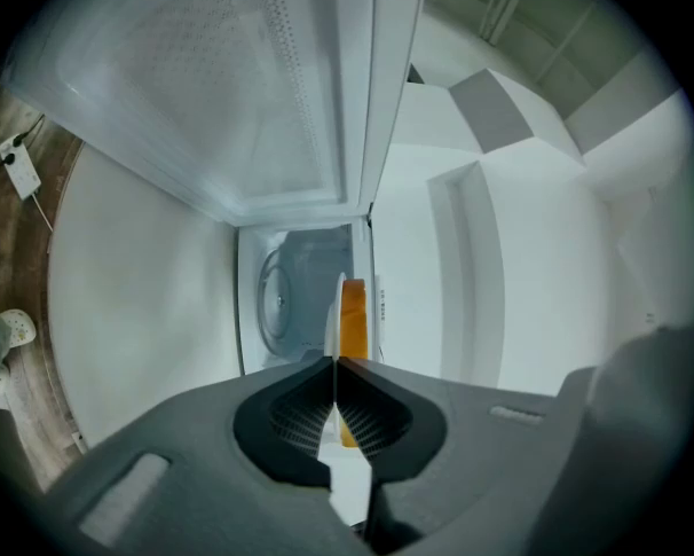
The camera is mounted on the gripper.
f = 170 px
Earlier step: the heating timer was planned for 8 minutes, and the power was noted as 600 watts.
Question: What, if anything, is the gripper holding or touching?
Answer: A white plate-like dish

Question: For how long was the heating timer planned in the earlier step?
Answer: 8 minutes

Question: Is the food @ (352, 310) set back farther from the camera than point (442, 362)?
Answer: No.

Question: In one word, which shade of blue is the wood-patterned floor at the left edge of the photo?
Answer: Brown

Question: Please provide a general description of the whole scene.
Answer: A gripper extends toward a white microwave oven whose door stands open, revealing a round turntable inside. A white dish and an orange item are in front of the opening. White surfaces surround the appliance, and part of a wood-patterned floor with a power strip is visible to the left.

